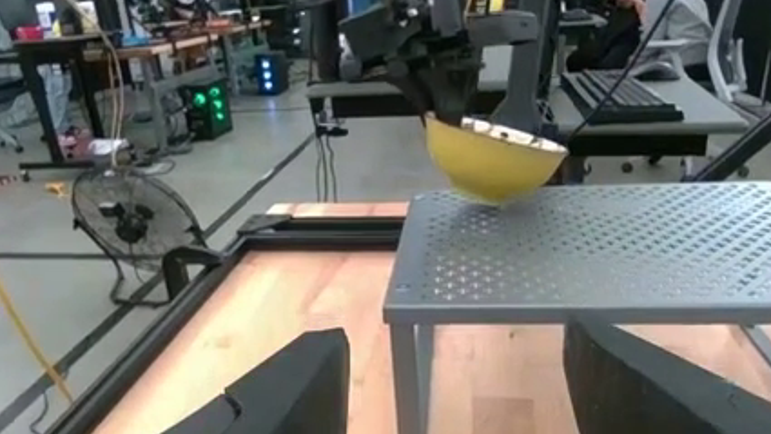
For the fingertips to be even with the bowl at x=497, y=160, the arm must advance 34 cm.
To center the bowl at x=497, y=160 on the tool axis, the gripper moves 6 cm right and 4 cm down.
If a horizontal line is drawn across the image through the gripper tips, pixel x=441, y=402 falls below it.
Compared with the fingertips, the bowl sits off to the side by 6 cm right.
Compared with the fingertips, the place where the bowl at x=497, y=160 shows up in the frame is higher.
